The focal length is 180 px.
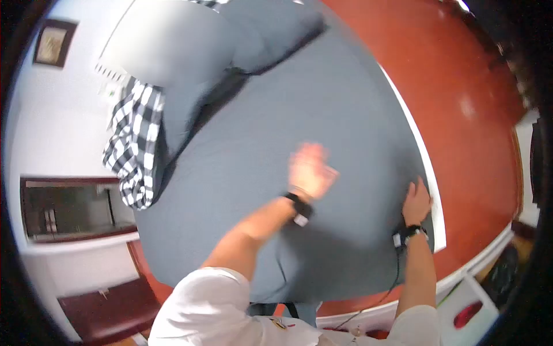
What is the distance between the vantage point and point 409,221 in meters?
0.365

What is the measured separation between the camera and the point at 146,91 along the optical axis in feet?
1.713

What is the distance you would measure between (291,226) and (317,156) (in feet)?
0.661

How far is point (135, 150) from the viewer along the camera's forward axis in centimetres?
56.4

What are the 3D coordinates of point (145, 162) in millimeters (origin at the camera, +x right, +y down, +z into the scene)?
(-520, -3, 577)

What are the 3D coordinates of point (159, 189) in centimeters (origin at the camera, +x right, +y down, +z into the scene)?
(-58.2, 12.8, 74.7)

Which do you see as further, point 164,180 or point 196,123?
point 164,180

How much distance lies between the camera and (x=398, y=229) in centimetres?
37.5

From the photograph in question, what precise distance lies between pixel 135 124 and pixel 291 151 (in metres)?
0.622

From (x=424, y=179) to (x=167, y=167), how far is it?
1.028 metres

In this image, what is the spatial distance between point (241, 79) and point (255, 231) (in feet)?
1.573

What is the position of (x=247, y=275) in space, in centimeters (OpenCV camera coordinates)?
(-4.6, 18.6, 25.2)

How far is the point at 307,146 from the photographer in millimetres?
487

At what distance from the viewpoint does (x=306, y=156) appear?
0.480 m

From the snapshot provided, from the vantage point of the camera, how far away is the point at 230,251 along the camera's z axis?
25.9 centimetres

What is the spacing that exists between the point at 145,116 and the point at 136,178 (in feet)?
1.422

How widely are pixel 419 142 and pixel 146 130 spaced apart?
98.6cm

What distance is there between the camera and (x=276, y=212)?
0.368 m

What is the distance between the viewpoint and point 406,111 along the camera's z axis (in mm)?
478
